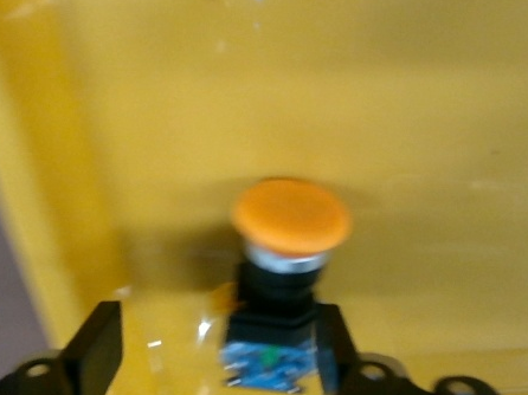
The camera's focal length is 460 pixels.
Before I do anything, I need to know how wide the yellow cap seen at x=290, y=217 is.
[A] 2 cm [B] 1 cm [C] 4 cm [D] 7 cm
C
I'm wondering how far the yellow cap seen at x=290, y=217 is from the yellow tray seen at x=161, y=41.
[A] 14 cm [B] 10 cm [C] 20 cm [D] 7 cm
D
